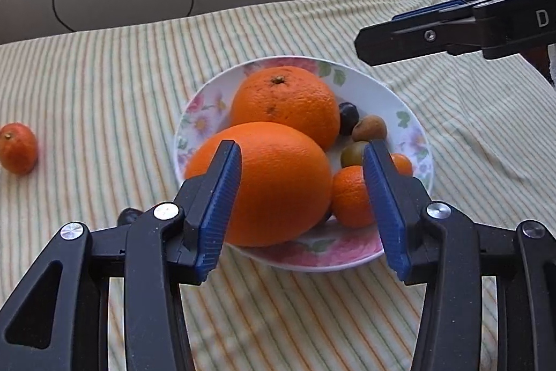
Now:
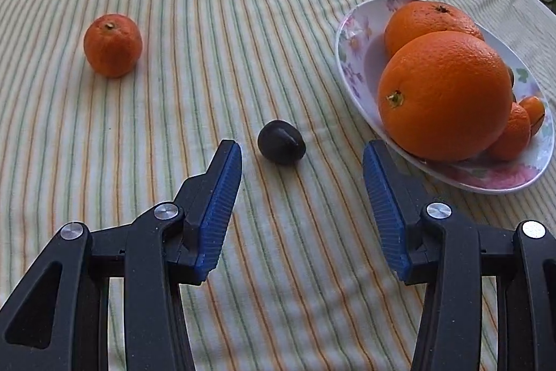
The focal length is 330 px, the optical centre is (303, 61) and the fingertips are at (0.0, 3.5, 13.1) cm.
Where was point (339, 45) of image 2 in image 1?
[180, 132]
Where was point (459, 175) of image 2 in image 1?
[295, 251]
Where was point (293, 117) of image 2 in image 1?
[153, 199]
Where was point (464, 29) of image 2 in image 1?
[296, 102]
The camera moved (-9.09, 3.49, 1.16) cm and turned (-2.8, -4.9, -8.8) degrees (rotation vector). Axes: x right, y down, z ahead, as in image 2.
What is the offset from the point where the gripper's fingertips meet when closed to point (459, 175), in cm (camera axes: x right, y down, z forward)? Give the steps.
Same point in image 1: (295, 251)
Lens distortion: too large to triangulate
Depth by eye: about 15.3 cm
Right of the camera: about 8.3 cm
Down from the camera: about 6.0 cm
From the fingertips = (right, down, depth) - fingertips = (8.3, 6.0, 15.3) - (0.0, 3.5, 13.1) = (8.3, 2.5, 2.2) cm
Between the fingers? no
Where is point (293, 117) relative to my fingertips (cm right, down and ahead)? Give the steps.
Same point in image 1: (153, 199)
Lens distortion: too large to triangulate
Depth by eye: about 19.4 cm
Right of the camera = (x - centre x) * depth / focal length = (293 - 303) * 19.4 / 330 = -0.6 cm
Down from the camera = (y - centre y) * depth / focal length = (117 - 61) * 19.4 / 330 = 3.3 cm
From the fingertips = (right, down, depth) - fingertips = (-0.6, 3.3, 19.4) - (0.0, 3.5, 13.1) = (-0.6, -0.2, 6.3) cm
Between the fingers? no
